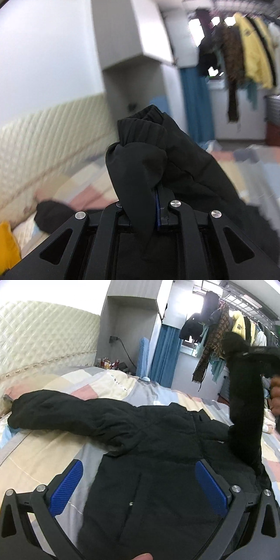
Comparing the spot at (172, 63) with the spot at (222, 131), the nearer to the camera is the spot at (172, 63).
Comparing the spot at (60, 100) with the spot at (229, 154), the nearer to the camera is the spot at (229, 154).
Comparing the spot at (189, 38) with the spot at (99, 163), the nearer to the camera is the spot at (99, 163).
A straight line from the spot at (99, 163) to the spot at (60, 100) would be 56.3 cm long.
